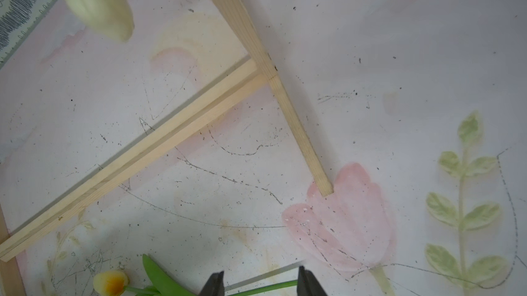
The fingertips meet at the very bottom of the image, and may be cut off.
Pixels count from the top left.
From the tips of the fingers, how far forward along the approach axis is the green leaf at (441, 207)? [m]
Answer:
It's 0.091 m.
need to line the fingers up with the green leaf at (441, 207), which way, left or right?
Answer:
My answer: right.
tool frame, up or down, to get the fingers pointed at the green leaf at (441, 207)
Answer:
The gripper should go down.
